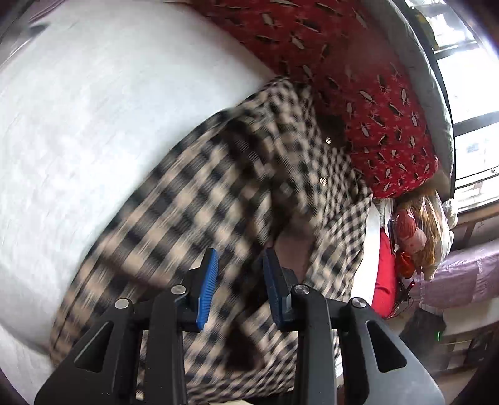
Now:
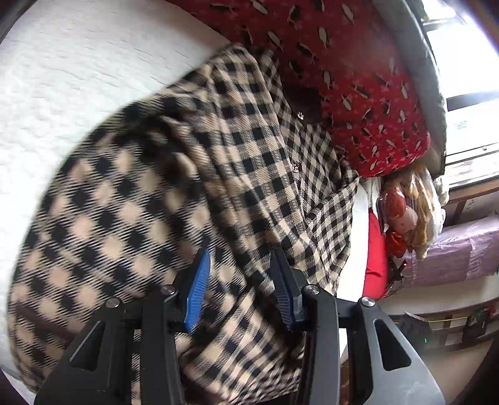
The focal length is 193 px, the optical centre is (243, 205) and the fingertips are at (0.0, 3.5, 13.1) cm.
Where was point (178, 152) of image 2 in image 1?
[252, 156]
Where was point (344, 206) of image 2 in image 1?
[359, 216]
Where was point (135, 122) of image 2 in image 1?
[225, 123]
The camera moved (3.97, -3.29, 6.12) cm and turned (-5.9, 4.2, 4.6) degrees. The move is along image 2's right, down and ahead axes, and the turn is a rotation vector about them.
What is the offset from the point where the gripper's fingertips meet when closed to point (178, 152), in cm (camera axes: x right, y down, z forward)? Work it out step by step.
Match in image 1: (252, 156)
Lens distortion: too large to triangulate
Depth ≈ 13.6 cm
Right of the camera ≈ -4.9 cm
Down from the camera ≈ -4.0 cm
From the fingertips = (right, down, depth) - fingertips = (-4.9, -4.0, 13.6) - (0.0, 3.5, 13.1) = (-4.9, -7.5, 0.5) cm
Between the fingers? no
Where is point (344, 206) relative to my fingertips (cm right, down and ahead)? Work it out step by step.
Match in image 1: (359, 216)
Lens distortion: large, but it has little effect on this depth
With the camera's turn undone = (359, 216) rotated by (5.9, -4.2, -4.6) degrees = (340, 188)
Disparity in y = 188 - 206 = -18 px
Pixels from centre = 188 - 205 = -17 px
Depth = (focal length · move down - pixels from centre · move ahead) / disparity = (193 · (-3.29) - (-17) · 6.12) / (-18) = (-634.97 - (-104.04)) / (-18) = -530.93 / (-18) = 29.5 cm
Right of the camera ≈ 17.1 cm
Down from the camera ≈ 0.2 cm
From the fingertips = (right, down, depth) - fingertips = (17.1, 0.2, 29.5) - (0.0, 3.5, 13.1) = (17.1, -3.3, 16.4) cm
Between the fingers? no
